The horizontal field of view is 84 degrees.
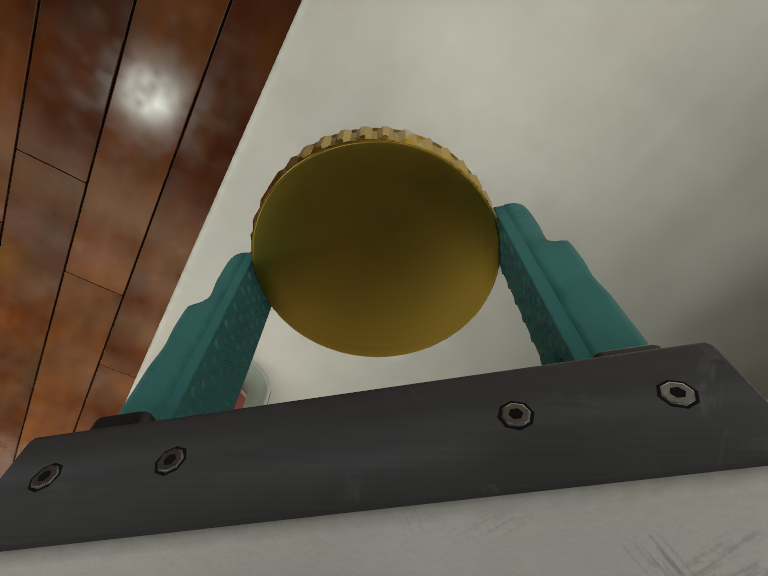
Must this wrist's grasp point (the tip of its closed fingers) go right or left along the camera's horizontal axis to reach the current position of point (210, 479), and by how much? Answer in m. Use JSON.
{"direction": "left", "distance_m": 0.022}

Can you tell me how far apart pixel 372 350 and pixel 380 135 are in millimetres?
78

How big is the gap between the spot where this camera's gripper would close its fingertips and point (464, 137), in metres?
0.137

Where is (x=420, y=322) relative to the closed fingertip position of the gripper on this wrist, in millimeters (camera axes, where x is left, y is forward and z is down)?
(-16, 3, 25)

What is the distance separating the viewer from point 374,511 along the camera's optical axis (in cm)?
5.1

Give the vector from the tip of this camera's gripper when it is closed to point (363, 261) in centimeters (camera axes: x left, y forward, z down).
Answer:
(0.4, -1.1, 0.3)

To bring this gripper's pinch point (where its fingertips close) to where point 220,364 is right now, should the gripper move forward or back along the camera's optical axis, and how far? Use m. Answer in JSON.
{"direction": "back", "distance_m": 0.039}

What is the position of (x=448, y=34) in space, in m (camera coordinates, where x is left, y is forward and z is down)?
(-0.034, 0.226, -0.133)

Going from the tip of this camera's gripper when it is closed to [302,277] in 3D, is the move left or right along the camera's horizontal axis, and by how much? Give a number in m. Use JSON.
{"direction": "left", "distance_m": 0.025}

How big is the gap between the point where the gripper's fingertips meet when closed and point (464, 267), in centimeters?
3.1

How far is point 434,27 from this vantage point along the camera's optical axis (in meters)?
0.224

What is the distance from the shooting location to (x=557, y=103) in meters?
0.245

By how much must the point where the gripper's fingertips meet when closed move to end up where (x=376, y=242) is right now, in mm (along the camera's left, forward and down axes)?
(0, -15, -2)

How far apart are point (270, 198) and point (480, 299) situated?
0.253ft

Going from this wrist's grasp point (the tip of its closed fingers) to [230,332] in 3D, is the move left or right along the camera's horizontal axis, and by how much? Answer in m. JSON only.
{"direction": "left", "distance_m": 0.041}

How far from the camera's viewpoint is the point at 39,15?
69.1 centimetres

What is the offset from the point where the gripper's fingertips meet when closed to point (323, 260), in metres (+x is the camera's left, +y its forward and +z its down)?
(0.018, -0.011, 0.003)

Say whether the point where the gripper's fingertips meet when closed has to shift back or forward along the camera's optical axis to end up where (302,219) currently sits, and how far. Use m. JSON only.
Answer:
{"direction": "back", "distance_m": 0.019}

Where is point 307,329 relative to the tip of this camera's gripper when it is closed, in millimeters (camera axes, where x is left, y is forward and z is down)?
(26, 5, 27)

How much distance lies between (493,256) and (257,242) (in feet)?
0.250
